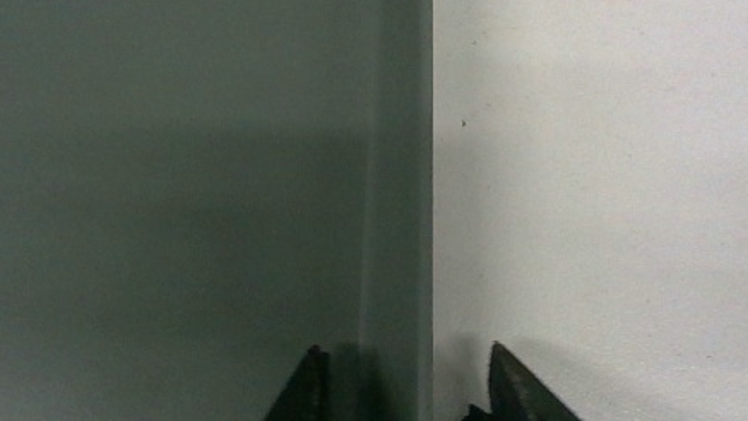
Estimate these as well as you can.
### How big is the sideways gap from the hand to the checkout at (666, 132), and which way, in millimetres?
50 mm right

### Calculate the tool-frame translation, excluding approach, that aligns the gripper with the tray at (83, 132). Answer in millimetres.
54 mm left, 22 mm up

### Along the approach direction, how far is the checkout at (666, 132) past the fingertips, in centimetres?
About 3.8 cm

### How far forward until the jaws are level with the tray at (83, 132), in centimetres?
About 3.5 cm

